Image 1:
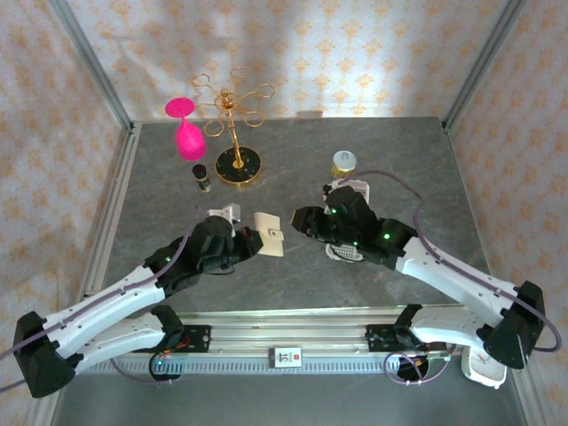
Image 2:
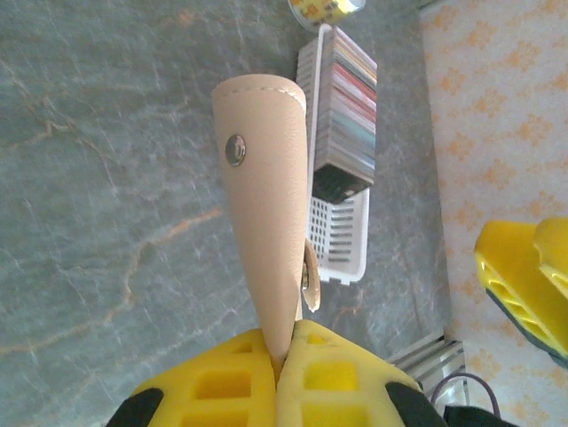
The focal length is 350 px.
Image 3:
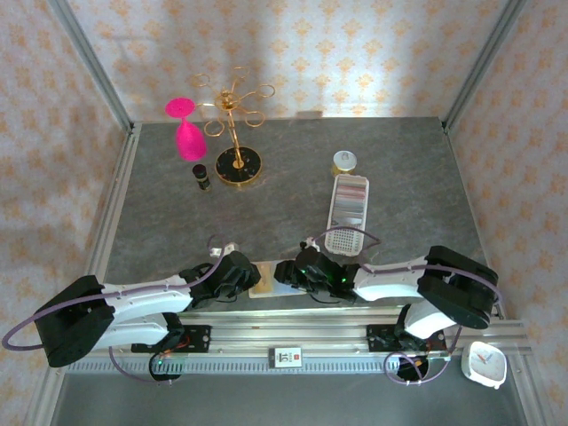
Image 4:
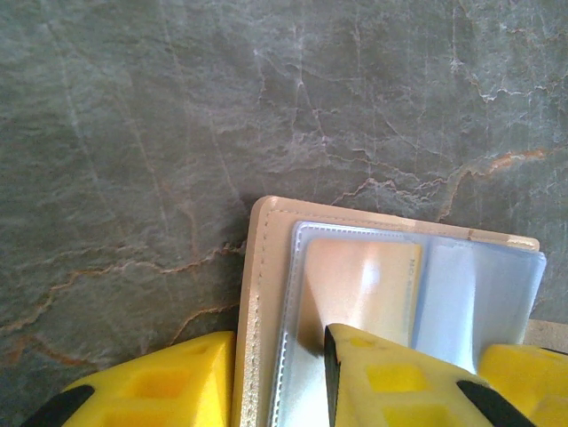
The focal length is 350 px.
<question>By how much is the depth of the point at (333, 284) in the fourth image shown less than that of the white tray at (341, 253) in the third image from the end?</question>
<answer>30 cm</answer>
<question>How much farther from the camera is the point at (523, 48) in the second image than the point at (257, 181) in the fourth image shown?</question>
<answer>55 cm</answer>
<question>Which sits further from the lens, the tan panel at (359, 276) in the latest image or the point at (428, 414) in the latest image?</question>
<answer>the tan panel at (359, 276) in the latest image</answer>
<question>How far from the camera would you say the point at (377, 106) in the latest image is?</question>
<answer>about 11 cm</answer>
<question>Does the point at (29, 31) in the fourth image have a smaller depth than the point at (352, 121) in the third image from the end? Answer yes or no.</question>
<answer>yes</answer>
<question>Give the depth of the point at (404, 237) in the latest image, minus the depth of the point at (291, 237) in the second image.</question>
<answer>4 cm</answer>
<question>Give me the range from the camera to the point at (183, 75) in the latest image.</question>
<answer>about 8 cm</answer>
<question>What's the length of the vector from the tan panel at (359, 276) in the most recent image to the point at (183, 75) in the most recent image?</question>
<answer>about 7 cm</answer>
